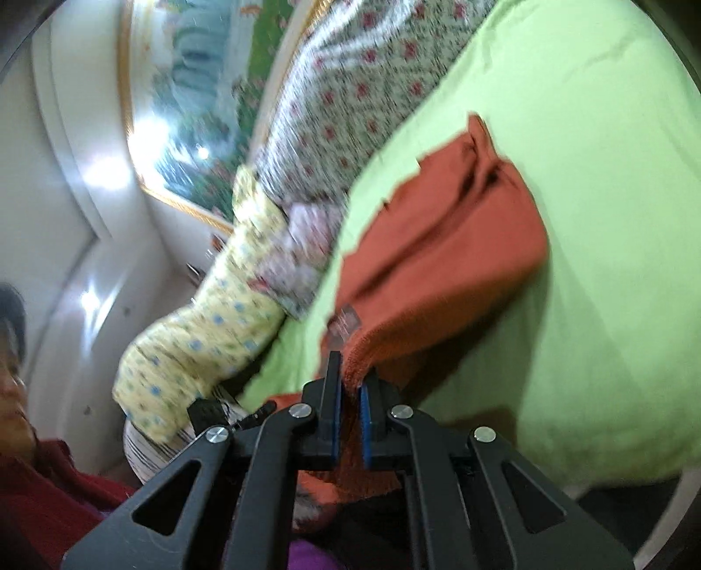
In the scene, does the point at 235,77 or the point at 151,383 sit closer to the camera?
the point at 151,383

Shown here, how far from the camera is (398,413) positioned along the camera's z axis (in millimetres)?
78

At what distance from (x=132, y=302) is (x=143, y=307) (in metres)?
0.220

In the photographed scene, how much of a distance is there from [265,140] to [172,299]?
8.059ft

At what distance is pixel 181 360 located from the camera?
2.129ft

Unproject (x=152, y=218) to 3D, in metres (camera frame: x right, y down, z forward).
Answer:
(-1.770, -0.679, 1.917)

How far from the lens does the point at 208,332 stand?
0.711m

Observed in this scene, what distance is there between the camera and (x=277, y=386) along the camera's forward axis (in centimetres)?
71.8

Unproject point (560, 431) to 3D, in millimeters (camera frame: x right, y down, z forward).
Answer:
(106, 69, 90)

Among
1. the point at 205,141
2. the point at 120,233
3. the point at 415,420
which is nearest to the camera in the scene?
the point at 415,420

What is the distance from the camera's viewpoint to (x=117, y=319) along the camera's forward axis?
2.005m

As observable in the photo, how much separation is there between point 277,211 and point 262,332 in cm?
47.7

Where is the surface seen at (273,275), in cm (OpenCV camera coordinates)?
(-24.7, -6.0, 88.2)

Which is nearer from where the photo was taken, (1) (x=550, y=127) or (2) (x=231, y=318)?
(1) (x=550, y=127)

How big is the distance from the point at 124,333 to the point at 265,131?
8.658 ft

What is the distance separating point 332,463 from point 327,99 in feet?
2.607

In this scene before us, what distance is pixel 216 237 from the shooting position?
6.009ft

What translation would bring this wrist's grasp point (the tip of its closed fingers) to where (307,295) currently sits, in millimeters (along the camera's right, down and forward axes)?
(-131, -29, 750)

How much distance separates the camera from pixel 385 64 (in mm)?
482

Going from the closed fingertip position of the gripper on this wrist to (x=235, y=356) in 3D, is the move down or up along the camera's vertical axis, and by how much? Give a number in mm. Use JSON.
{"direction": "down", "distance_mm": 146}

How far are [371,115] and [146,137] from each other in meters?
1.468

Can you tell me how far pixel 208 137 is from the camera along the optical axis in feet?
3.470

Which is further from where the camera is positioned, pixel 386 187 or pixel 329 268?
pixel 329 268

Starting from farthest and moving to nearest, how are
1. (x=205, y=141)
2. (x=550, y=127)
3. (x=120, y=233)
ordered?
(x=120, y=233) > (x=205, y=141) > (x=550, y=127)

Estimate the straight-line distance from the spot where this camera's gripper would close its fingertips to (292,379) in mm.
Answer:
598

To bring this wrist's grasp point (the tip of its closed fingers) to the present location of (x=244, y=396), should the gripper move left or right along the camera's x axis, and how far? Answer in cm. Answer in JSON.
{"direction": "left", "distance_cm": 30.8}

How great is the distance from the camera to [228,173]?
1.252 meters
